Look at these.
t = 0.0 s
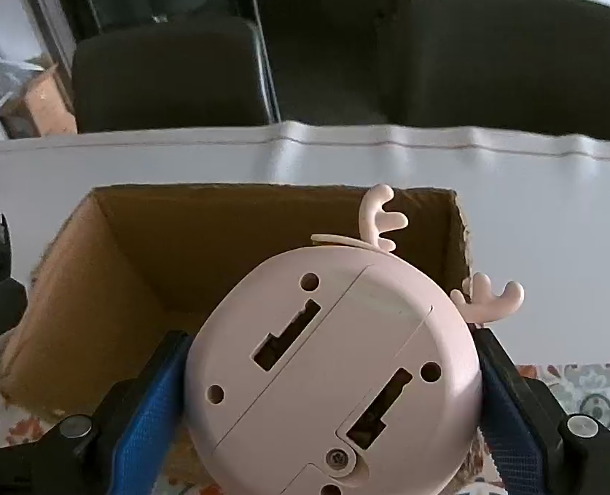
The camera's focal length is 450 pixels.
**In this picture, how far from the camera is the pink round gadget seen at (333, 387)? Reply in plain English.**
From the lens, the pink round gadget seen at (333, 387) is about 92 millimeters away.

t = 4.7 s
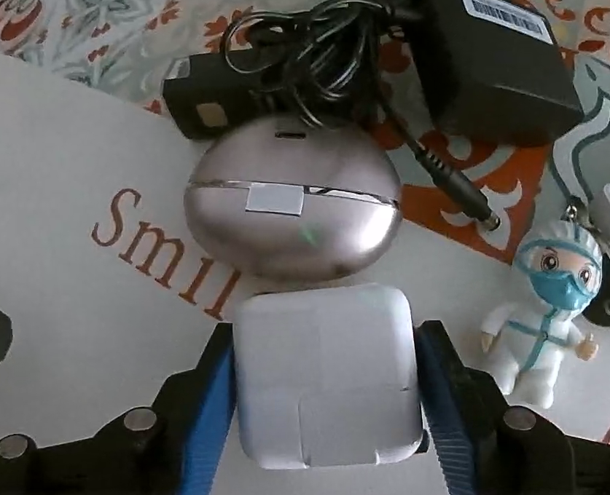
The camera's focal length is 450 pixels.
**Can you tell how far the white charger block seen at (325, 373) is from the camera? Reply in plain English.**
The distance from the camera to the white charger block seen at (325, 373) is 100 millimeters.

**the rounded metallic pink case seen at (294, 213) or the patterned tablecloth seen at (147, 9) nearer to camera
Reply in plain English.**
Of the rounded metallic pink case seen at (294, 213) and the patterned tablecloth seen at (147, 9), nearest the camera position is the rounded metallic pink case.

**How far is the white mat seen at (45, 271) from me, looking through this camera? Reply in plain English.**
In this image, the depth of the white mat seen at (45, 271) is roughly 158 millimeters.

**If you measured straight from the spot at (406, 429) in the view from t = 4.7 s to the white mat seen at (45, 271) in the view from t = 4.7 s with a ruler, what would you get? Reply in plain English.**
The distance from the spot at (406, 429) in the view from t = 4.7 s to the white mat seen at (45, 271) in the view from t = 4.7 s is 145 millimeters.

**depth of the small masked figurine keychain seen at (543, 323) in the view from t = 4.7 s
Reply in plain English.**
From the lens, the small masked figurine keychain seen at (543, 323) in the view from t = 4.7 s is about 105 millimeters away.

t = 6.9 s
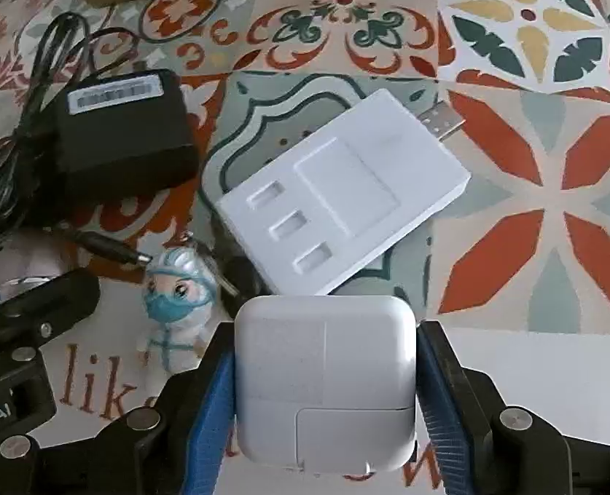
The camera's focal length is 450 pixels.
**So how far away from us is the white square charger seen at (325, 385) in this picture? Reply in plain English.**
From the viewpoint of this photo, the white square charger seen at (325, 385) is 98 millimeters away.

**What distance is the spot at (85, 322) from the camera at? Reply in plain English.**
The spot at (85, 322) appears at a camera distance of 169 millimeters.

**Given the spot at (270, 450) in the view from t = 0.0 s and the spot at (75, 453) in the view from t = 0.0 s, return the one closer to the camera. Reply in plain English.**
Looking at the spot at (270, 450) in the view from t = 0.0 s and the spot at (75, 453) in the view from t = 0.0 s, what sits nearer the lens is the spot at (75, 453) in the view from t = 0.0 s.

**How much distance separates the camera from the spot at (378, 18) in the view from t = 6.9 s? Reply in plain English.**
The camera sees the spot at (378, 18) in the view from t = 6.9 s at a depth of 191 millimeters.

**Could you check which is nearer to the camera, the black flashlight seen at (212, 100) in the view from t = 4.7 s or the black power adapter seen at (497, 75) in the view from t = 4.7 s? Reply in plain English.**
Of the black flashlight seen at (212, 100) in the view from t = 4.7 s and the black power adapter seen at (497, 75) in the view from t = 4.7 s, nearest the camera position is the black power adapter.

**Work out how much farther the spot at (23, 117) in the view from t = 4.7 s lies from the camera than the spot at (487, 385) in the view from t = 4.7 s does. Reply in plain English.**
Along the optical axis, the spot at (23, 117) in the view from t = 4.7 s lies beyond the spot at (487, 385) in the view from t = 4.7 s by 104 millimeters.

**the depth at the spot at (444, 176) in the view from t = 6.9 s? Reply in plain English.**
Looking through the camera, the spot at (444, 176) in the view from t = 6.9 s is about 144 millimeters away.

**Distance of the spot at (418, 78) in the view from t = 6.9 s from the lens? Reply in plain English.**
The depth of the spot at (418, 78) in the view from t = 6.9 s is 175 millimeters.

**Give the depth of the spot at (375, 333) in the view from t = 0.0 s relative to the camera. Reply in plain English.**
The spot at (375, 333) in the view from t = 0.0 s appears at a camera distance of 94 millimeters.

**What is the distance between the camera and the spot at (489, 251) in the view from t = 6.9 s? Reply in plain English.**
The depth of the spot at (489, 251) in the view from t = 6.9 s is 149 millimeters.

